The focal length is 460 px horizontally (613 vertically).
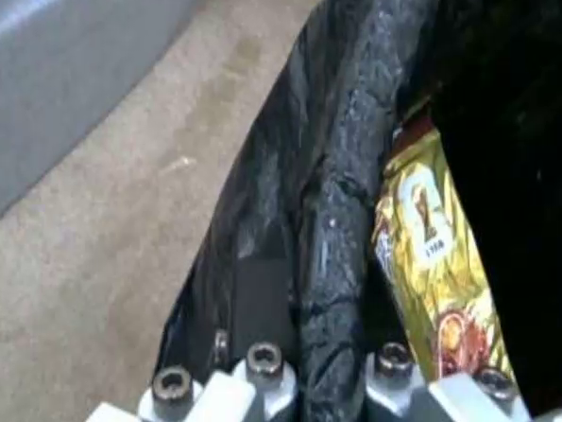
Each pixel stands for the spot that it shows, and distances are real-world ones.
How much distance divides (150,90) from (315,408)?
0.63 meters

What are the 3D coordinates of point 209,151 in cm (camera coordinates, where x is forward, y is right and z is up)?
(63.3, -9.8, 6.0)

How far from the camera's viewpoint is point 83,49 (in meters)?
0.52

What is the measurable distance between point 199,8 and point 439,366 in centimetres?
70.8

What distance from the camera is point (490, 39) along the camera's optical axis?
18.9 cm

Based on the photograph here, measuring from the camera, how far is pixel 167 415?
8.5 cm

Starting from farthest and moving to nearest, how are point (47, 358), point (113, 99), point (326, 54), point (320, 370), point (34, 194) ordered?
point (113, 99)
point (34, 194)
point (47, 358)
point (326, 54)
point (320, 370)

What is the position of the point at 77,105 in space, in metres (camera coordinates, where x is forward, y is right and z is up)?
(0.552, -0.246, 0.096)

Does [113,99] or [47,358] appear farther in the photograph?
[113,99]

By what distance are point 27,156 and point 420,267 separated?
0.47 meters

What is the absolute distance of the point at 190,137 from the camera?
2.090ft

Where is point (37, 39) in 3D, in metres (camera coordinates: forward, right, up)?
(0.452, -0.243, 0.128)

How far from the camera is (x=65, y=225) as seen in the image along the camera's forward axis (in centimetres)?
52.0

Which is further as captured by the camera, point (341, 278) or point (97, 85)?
point (97, 85)

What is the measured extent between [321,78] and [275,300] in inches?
2.08

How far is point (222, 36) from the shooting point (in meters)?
0.77

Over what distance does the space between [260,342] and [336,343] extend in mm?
17

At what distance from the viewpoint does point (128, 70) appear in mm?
624

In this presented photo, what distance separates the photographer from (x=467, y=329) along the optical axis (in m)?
0.19

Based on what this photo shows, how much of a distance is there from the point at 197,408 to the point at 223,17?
2.529ft

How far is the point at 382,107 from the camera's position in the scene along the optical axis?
10.9 cm

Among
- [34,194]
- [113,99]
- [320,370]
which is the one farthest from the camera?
[113,99]
